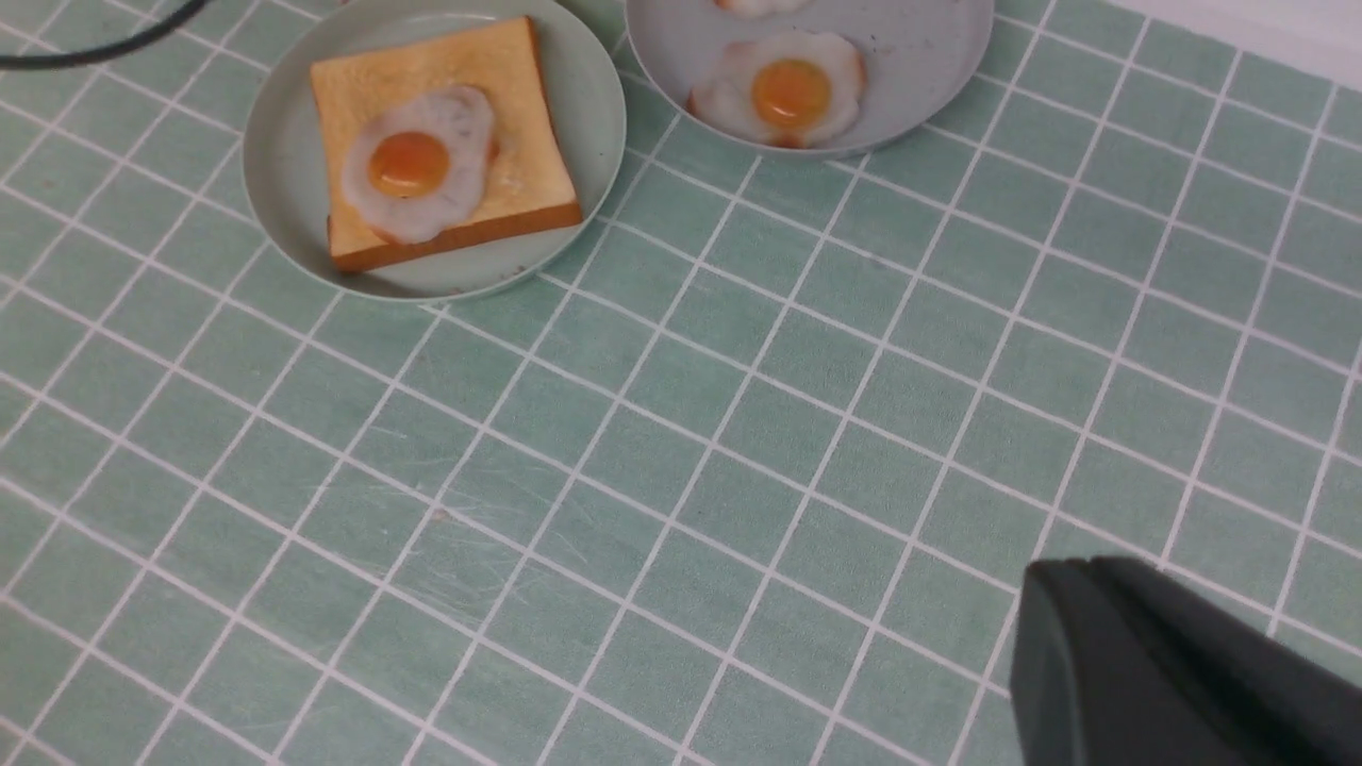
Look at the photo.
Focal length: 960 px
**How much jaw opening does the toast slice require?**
My estimate is 11.0 cm.

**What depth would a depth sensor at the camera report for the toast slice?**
48.3 cm or so.

